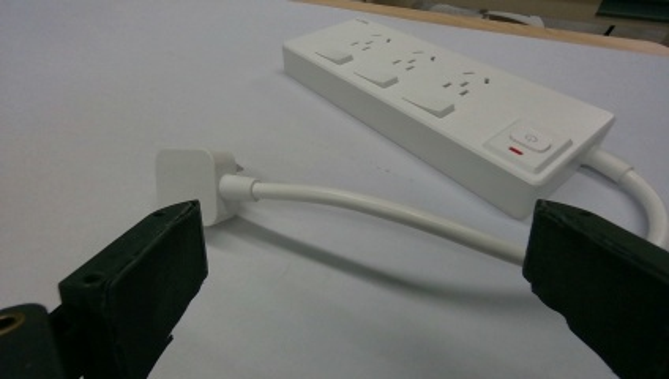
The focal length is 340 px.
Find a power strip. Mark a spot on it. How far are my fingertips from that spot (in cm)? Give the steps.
Where the fingertips would meet: pixel (361, 209), depth ≈ 11.2 cm
Power strip: pixel (497, 130), depth ≈ 18.0 cm
Forward = object depth - fingertip depth = 18.0 - 11.2 = 6.8 cm
Right of the fingertips ≈ 7.8 cm
Down from the fingertips ≈ -3.8 cm
Straight-line distance = √(forward² + right² + down²) = √(6.8² + 7.8² + (-3.8)²) = 11.0 cm
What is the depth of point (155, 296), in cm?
6.9
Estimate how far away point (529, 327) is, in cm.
13.1
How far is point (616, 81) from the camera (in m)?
0.26
